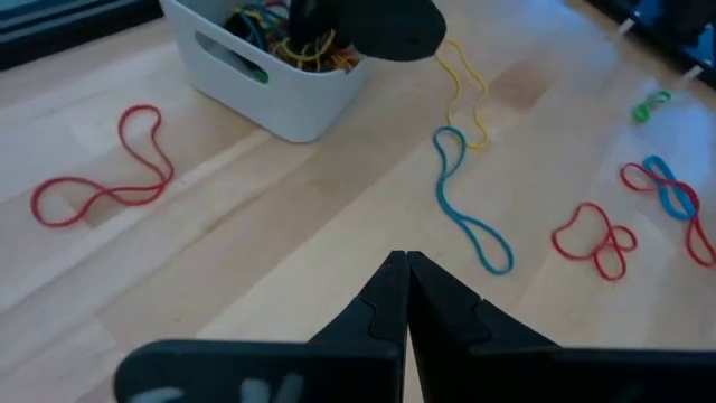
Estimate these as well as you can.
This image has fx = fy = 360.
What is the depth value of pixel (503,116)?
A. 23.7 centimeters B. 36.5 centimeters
B.
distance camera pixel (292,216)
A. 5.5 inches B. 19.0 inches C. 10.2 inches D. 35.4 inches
C.
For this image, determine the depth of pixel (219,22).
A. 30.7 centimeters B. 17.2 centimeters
A.
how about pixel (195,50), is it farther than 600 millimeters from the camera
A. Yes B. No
B.
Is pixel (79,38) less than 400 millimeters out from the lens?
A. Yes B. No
A.
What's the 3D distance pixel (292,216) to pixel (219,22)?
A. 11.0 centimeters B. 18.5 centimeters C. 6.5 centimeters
B.
